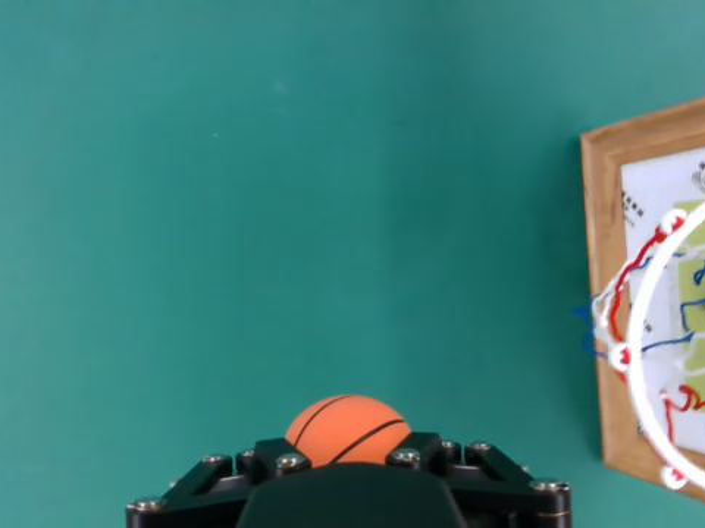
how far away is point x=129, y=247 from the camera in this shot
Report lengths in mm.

525 millimetres

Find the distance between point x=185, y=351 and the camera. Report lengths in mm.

527 millimetres

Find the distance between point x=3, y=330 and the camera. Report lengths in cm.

52.7 centimetres

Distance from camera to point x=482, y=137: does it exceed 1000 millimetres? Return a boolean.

false

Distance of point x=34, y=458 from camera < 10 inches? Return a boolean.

false

